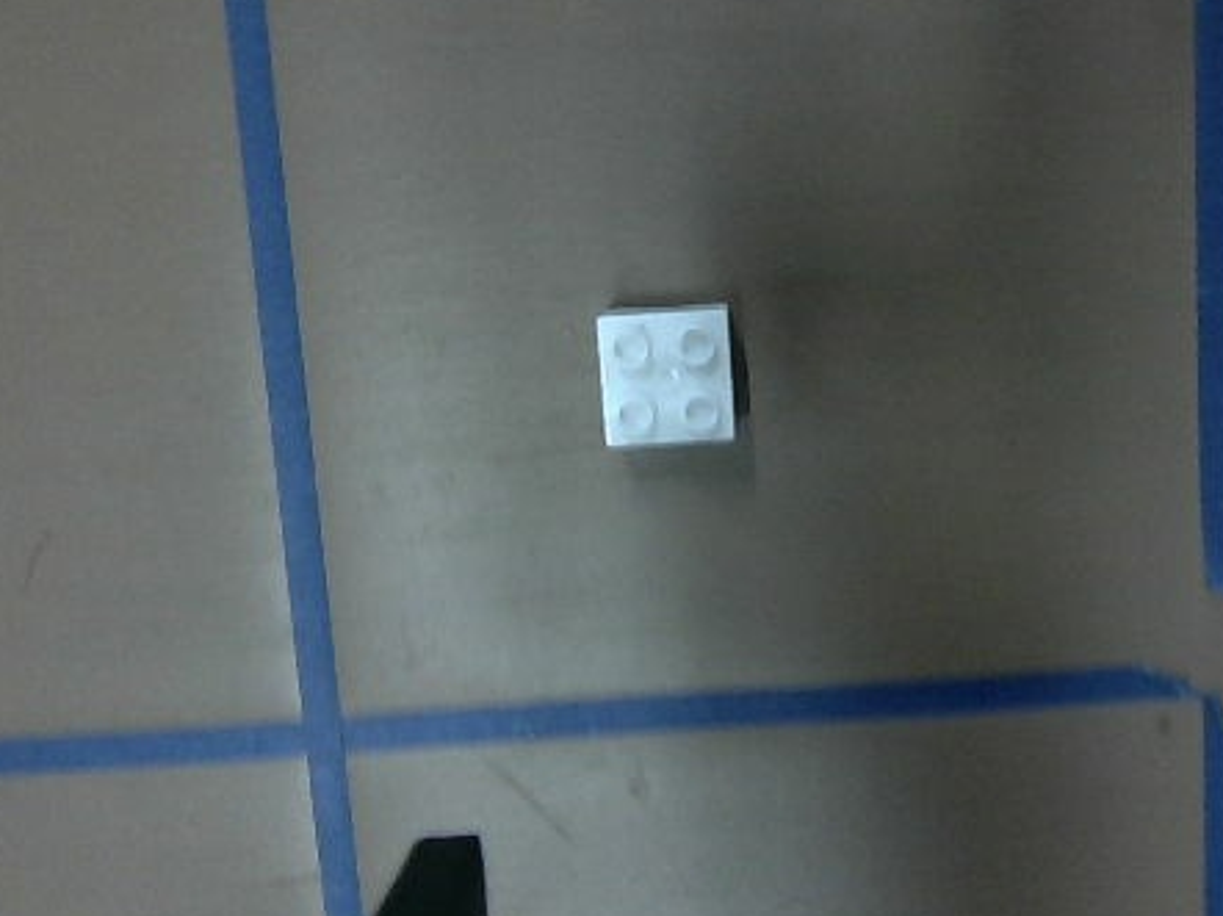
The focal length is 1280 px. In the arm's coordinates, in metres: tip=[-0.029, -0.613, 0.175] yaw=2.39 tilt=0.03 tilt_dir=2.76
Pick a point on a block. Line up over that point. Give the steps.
Block: pixel (662, 358)
Going straight down, the gripper lands at: (815, 534)
Gap right in the picture ≈ -0.037 m
Gap up in the picture ≈ 0.049 m
Picture right, in the arm's axes = (cos(yaw), sin(yaw)) = (cos(2.39), sin(2.39)) = (-0.731, 0.683)
Picture up, in the arm's axes = (-sin(yaw), cos(yaw)) = (-0.683, -0.731)
Move = gap right × picture right + gap up × picture up = -0.037 × (-0.731, 0.683) + 0.049 × (-0.683, -0.731) = (-0.006, -0.061) m
Target = tip + move = (-0.029, -0.613) + (-0.006, -0.061) = (-0.035, -0.674) m
Length of the move = √((-0.006)² + (-0.061)²) = 0.061 m
Lined up already (within 0.02 m)? 0.061 ≥ 0.02, so no
